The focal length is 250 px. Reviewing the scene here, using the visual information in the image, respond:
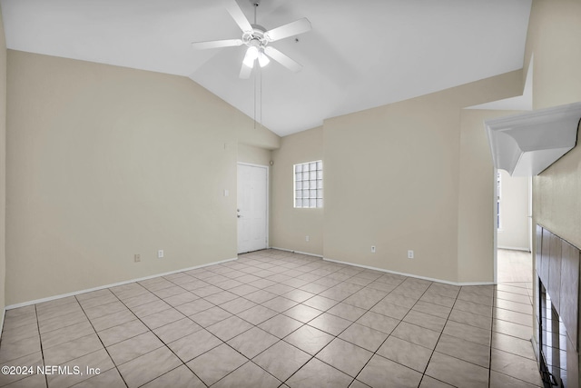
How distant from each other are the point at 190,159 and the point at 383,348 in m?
3.92

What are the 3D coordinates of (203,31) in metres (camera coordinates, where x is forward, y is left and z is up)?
(3.18, 1.09, 2.04)

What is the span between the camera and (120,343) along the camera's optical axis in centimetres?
220

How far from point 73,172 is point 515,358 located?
16.5 feet

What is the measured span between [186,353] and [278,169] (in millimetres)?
4678

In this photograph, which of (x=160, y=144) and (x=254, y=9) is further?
(x=160, y=144)

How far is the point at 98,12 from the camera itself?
267cm

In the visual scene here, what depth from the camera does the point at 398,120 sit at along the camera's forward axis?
4.06 meters

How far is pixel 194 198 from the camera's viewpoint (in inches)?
177

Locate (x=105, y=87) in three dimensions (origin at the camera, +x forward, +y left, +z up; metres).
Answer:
(3.53, 2.58, 1.48)

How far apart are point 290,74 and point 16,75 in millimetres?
3337

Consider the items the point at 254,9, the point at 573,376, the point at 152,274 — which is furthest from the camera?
the point at 152,274

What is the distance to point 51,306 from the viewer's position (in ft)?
9.64

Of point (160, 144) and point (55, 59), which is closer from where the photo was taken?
point (55, 59)

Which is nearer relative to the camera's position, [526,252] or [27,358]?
[27,358]

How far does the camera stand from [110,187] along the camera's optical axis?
3578 millimetres

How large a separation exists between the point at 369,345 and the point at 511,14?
3.33 metres

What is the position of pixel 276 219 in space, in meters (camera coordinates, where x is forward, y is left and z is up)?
(6.32, 0.35, -0.63)

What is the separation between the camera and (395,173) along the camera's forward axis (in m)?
4.11

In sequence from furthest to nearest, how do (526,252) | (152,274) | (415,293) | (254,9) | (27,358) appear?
(526,252) → (152,274) → (415,293) → (254,9) → (27,358)

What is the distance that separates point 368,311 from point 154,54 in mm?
4348

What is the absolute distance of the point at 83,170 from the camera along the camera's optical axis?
3.36 metres

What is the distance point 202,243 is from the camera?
459cm
